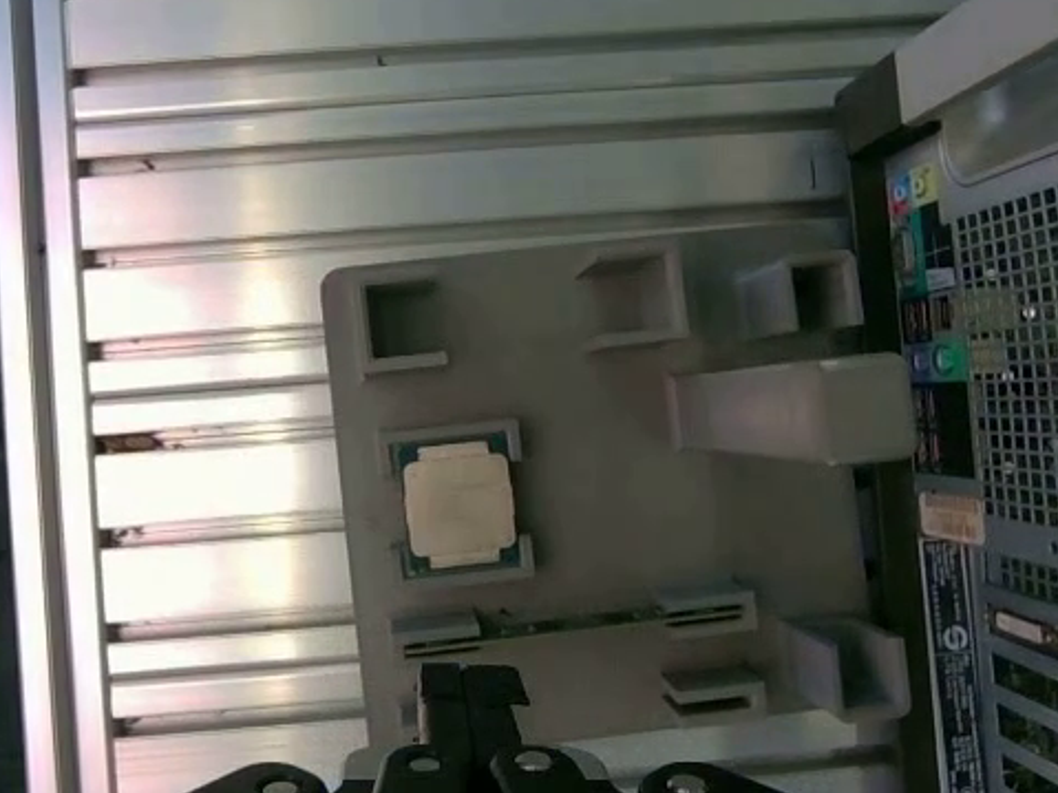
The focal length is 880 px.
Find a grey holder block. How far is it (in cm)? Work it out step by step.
Pixel: (838, 411)
Endpoints: (786, 362), (795, 457)
Span in the image = √((795 − 786)² + (457 − 362)²) = 95 px
Physical span ≈ 2.7 cm
Distance = focal length × physical span / span in the image = 880 × 2.7 / 95 = 25.0 cm
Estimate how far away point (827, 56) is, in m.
0.38
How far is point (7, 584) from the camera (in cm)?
115.6
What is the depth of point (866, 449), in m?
0.23
